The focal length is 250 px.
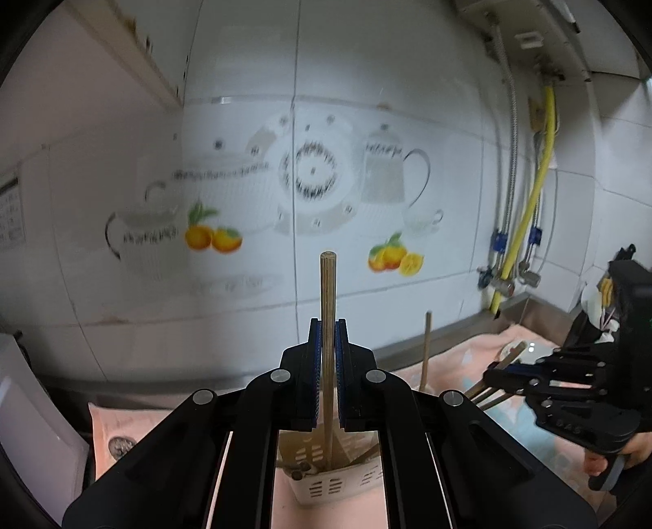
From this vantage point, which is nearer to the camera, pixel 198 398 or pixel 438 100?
pixel 198 398

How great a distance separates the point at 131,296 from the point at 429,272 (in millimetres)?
433

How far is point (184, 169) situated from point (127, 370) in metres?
0.300

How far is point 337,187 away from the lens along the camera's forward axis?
287 millimetres

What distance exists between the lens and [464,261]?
1.349 feet

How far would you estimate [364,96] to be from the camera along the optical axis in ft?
0.849

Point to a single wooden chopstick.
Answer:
(327, 285)

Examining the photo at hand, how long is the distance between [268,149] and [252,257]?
0.123 m

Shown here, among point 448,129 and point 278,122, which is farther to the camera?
point 448,129

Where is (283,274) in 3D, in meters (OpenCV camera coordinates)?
(-0.054, 0.014, 0.299)

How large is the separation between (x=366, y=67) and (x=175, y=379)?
19.78 inches

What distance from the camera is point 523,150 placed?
38.9 centimetres

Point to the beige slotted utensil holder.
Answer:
[326, 486]

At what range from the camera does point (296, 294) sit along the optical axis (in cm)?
31.5

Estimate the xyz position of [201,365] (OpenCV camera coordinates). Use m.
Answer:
(-0.178, 0.144, 0.299)

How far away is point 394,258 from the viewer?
35.0 cm

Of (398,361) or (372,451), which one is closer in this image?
(372,451)

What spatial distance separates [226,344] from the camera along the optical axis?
11.88 inches

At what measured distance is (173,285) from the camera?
25.4 cm
